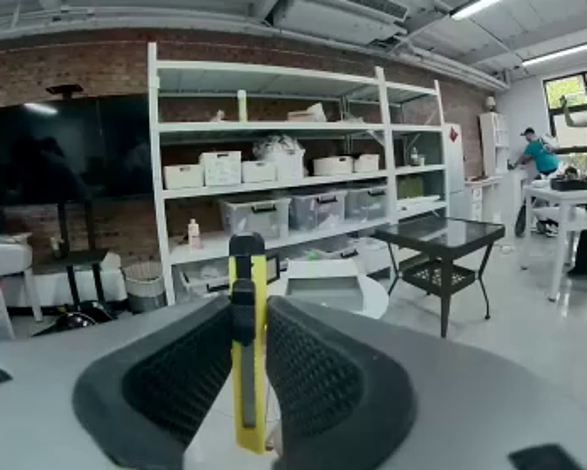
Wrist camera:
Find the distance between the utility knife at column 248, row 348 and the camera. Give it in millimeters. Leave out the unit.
114
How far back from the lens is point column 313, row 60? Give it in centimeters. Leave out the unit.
241.8
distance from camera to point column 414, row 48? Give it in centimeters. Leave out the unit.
259.5
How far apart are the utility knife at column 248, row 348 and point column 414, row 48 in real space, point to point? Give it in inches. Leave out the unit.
147.8
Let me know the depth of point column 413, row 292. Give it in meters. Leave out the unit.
2.195
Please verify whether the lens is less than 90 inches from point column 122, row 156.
Yes
